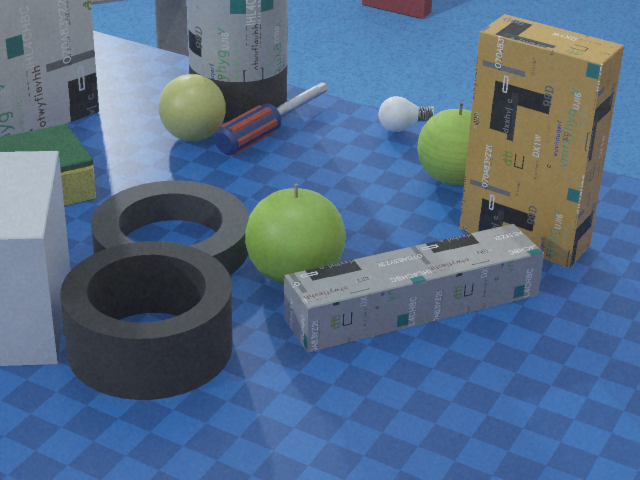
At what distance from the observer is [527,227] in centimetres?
91.8

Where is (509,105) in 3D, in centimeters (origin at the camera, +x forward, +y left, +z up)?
(88.0, -13.4, 9.5)

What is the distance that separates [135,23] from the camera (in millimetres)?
3260

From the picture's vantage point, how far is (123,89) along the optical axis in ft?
3.759

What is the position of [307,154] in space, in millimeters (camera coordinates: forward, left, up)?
(1050, 11, 72)

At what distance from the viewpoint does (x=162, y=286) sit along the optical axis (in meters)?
0.843

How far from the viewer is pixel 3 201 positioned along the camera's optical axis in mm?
785

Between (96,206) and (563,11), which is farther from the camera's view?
(563,11)

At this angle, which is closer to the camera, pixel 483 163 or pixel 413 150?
pixel 483 163

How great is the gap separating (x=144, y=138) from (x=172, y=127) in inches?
1.57

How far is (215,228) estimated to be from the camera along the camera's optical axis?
0.942 m

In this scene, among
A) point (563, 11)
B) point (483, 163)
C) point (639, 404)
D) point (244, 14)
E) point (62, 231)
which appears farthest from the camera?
point (563, 11)

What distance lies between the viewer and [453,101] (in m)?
2.920

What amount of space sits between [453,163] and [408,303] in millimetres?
182

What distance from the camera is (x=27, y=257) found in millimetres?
758

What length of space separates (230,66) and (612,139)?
6.120 ft

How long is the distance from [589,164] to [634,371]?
0.498ft
